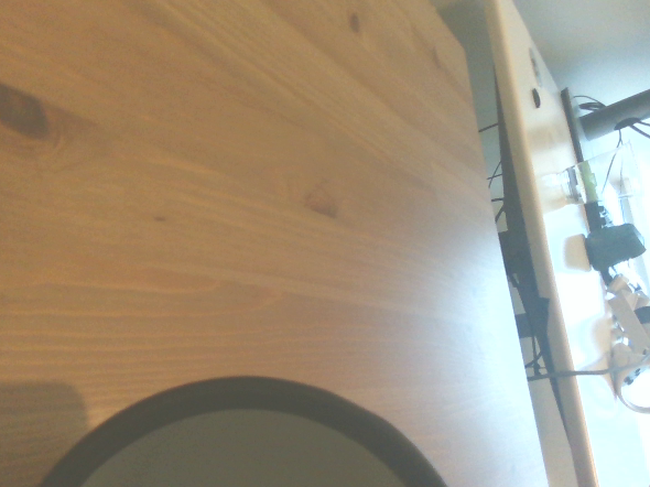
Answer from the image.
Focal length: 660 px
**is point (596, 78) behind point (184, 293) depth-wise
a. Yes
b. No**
a

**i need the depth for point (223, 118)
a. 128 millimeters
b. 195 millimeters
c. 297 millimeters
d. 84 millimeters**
c

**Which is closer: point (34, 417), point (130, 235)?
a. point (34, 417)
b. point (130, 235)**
a

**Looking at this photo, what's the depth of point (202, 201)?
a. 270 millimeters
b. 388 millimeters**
a

